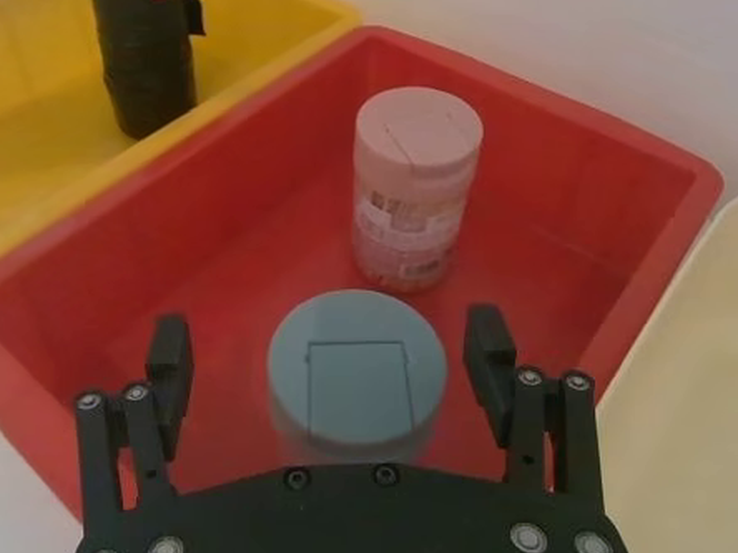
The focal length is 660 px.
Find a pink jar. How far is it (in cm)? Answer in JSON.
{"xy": [419, 137], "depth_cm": 24.6}
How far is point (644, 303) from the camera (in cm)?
20.3
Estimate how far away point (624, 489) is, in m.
0.232
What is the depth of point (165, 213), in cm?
26.4
